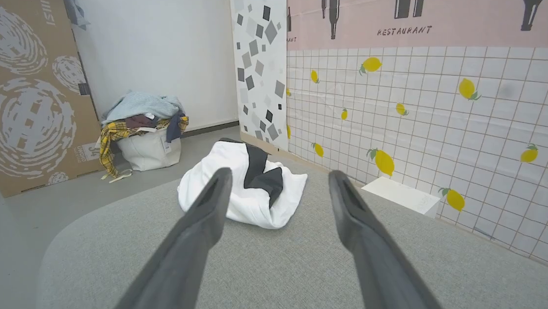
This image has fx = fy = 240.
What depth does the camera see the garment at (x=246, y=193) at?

367mm

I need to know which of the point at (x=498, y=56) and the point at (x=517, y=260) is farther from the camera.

the point at (x=498, y=56)

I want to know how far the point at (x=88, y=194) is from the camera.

1234mm

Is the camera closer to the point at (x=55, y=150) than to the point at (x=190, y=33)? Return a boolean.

true

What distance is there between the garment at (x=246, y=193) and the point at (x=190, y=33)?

1745mm

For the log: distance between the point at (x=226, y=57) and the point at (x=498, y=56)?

1735mm

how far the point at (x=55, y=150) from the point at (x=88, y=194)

337mm

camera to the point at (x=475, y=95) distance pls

667mm

